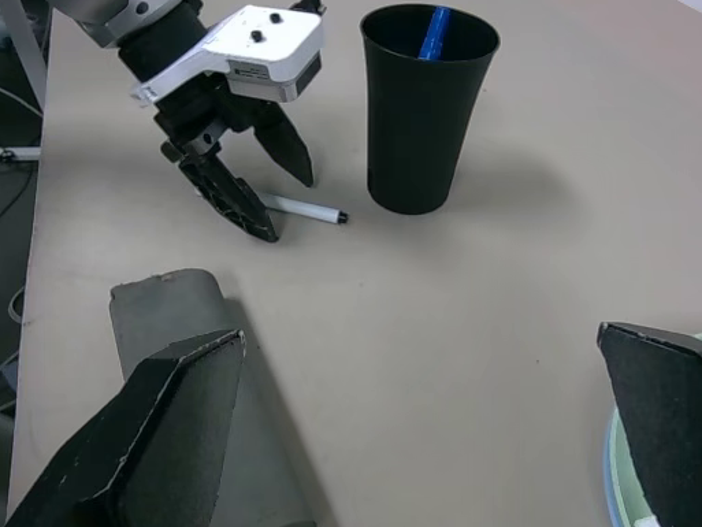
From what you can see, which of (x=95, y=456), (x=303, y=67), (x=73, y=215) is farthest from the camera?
(x=73, y=215)

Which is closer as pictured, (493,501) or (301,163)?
(493,501)

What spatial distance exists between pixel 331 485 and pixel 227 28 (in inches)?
8.92

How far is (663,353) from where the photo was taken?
0.268 feet

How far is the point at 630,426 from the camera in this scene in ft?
0.294

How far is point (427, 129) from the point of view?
1.002 ft

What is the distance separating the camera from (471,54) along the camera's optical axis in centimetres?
32.5

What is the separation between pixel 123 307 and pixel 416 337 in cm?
14.5

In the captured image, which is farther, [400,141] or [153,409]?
[400,141]

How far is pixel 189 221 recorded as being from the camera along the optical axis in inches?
13.33

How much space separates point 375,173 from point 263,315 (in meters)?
0.118

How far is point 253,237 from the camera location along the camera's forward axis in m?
0.330

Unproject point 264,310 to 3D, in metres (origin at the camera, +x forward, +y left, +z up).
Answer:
(0.289, 0.046, -0.025)

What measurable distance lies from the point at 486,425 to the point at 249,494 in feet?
0.365

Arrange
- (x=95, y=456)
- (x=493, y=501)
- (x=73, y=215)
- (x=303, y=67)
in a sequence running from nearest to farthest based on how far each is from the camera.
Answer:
(x=95, y=456)
(x=493, y=501)
(x=303, y=67)
(x=73, y=215)

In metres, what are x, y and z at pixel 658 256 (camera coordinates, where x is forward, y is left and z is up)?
(0.337, -0.194, 0.004)

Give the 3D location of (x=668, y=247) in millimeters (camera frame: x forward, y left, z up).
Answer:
(343, -204, 10)

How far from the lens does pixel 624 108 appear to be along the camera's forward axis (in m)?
0.465

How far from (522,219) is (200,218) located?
0.206 m

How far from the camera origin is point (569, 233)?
0.347 meters

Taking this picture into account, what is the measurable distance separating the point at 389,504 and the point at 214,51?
0.223 meters

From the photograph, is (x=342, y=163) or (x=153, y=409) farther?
(x=342, y=163)

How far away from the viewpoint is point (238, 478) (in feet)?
0.675
